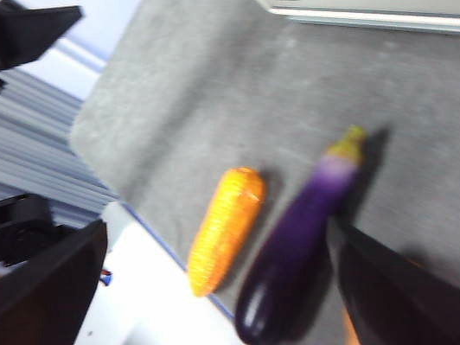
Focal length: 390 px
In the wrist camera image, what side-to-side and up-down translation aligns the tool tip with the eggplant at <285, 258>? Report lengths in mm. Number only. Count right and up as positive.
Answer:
[55, -136]
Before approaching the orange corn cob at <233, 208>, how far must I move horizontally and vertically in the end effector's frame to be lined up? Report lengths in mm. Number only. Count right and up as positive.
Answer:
[16, -130]
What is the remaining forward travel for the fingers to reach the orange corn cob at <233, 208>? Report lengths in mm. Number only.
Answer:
222
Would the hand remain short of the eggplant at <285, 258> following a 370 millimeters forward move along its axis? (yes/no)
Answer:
No
